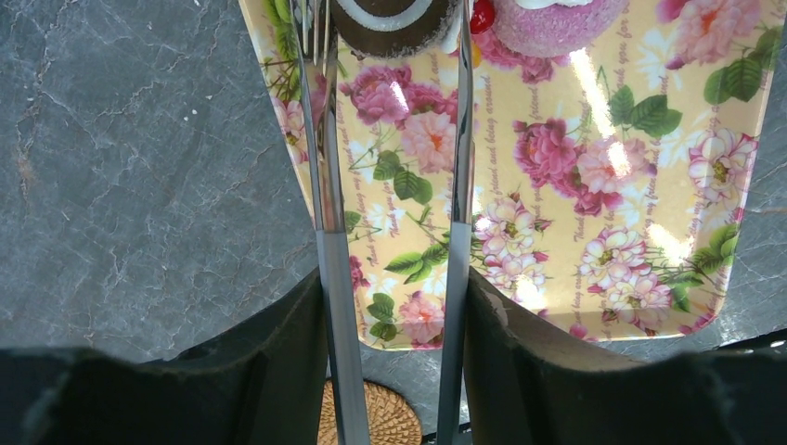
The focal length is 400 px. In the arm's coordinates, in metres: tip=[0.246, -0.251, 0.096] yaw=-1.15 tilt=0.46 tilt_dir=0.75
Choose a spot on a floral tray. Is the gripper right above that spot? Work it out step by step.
Floral tray: pixel (618, 124)
Going straight down, the gripper lands at: (418, 194)
Gap right in the picture ≈ 0.094 m
Gap up in the picture ≈ 0.041 m
Picture right, in the arm's axes = (cos(yaw), sin(yaw)) = (cos(-1.15), sin(-1.15)) = (0.408, -0.913)
Picture up, in the arm's axes = (-sin(yaw), cos(yaw)) = (0.913, 0.408)
Move = gap right * picture right + gap up * picture up = 0.094 * (0.408, -0.913) + 0.041 * (0.913, 0.408) = (0.076, -0.069) m
Goal = tip + move = (0.246, -0.251) + (0.076, -0.069) = (0.322, -0.320) m
Length of the move = sqrt(0.076^2 + (-0.069)^2) = 0.103 m
Lined up (within 0.02 m)? 0.103 >= 0.02, so no
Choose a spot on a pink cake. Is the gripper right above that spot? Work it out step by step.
Pink cake: pixel (548, 31)
Going straight down, the gripper lands at: (418, 194)
Gap right in the picture ≈ 0.050 m
Gap up in the picture ≈ 0.080 m
Picture right, in the arm's axes = (cos(yaw), sin(yaw)) = (cos(-1.15), sin(-1.15)) = (0.408, -0.913)
Picture up, in the arm's axes = (-sin(yaw), cos(yaw)) = (0.913, 0.408)
Move = gap right * picture right + gap up * picture up = 0.050 * (0.408, -0.913) + 0.080 * (0.913, 0.408) = (0.093, -0.013) m
Goal = tip + move = (0.246, -0.251) + (0.093, -0.013) = (0.339, -0.264) m
Length of the move = sqrt(0.093^2 + (-0.013)^2) = 0.094 m
Lined up (within 0.02 m)? 0.094 >= 0.02, so no
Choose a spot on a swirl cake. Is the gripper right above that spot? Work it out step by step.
Swirl cake: pixel (389, 28)
Going straight down, the gripper lands at: (418, 194)
Gap right in the picture ≈ -0.008 m
Gap up in the picture ≈ 0.082 m
Picture right, in the arm's axes = (cos(yaw), sin(yaw)) = (cos(-1.15), sin(-1.15)) = (0.408, -0.913)
Picture up, in the arm's axes = (-sin(yaw), cos(yaw)) = (0.913, 0.408)
Move = gap right * picture right + gap up * picture up = -0.008 * (0.408, -0.913) + 0.082 * (0.913, 0.408) = (0.072, 0.041) m
Goal = tip + move = (0.246, -0.251) + (0.072, 0.041) = (0.318, -0.210) m
Length of the move = sqrt(0.072^2 + 0.041^2) = 0.083 m
Lined up (within 0.02 m)? 0.083 >= 0.02, so no
